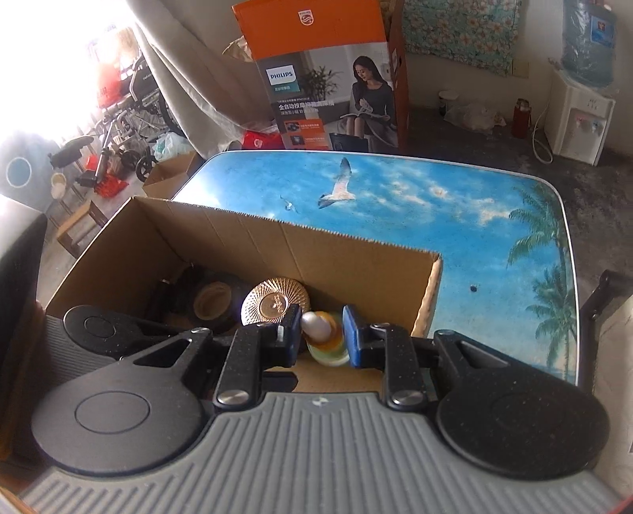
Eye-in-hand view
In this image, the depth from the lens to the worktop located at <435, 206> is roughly 333 mm.
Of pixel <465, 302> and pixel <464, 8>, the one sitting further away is pixel <464, 8>.
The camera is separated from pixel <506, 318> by 226 mm.
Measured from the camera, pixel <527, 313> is 222 mm away.
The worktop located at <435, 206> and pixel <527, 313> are 167 mm apart.
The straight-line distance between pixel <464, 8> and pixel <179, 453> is 1570 mm.
